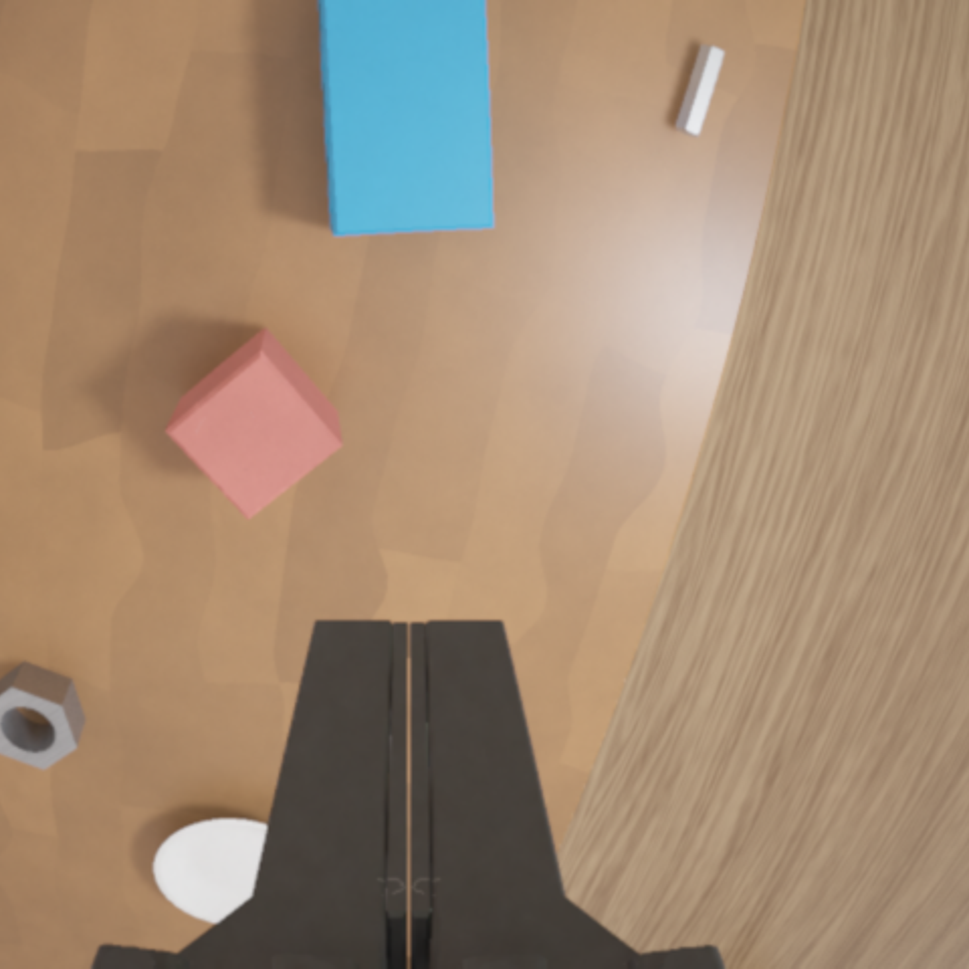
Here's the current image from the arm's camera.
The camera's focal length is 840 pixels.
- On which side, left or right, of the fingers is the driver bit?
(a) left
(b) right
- b
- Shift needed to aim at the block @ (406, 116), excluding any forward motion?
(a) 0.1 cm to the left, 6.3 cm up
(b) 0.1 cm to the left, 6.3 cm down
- a
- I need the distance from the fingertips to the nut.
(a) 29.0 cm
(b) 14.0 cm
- a
